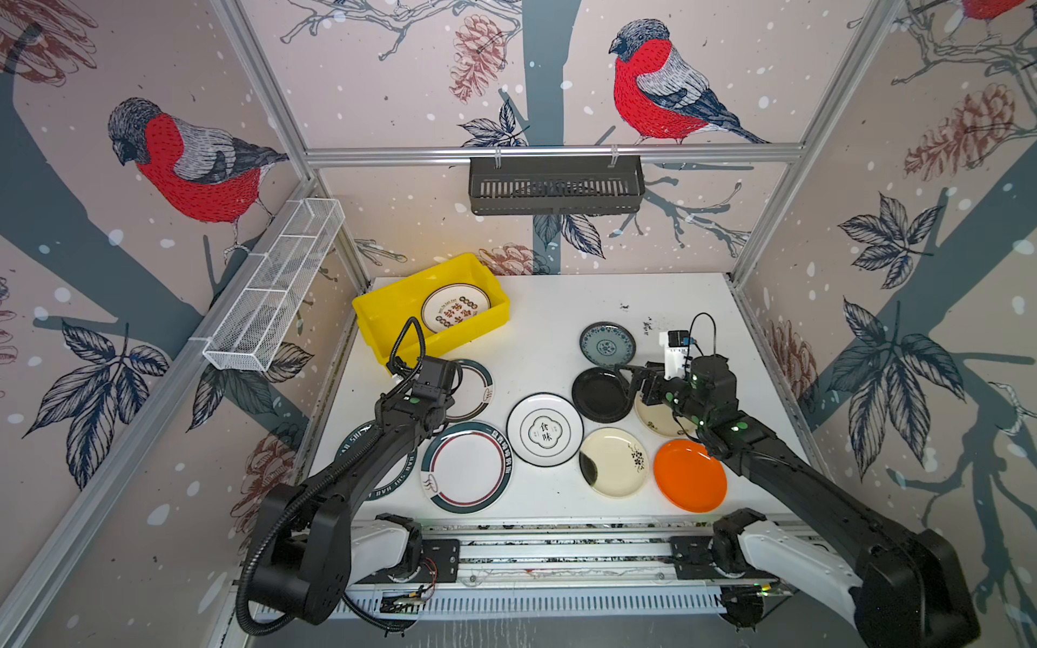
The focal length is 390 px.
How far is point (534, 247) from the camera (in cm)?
122.7
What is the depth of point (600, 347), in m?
1.07
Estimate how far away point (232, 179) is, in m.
0.77
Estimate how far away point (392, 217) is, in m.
1.12
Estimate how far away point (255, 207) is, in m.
0.83
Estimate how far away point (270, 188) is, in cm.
87.5
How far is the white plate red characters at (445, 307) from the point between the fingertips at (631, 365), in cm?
58.7
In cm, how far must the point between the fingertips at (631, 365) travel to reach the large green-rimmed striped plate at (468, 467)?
41.7
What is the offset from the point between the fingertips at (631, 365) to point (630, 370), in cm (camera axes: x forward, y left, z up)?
-8.0, 2.3, 0.3
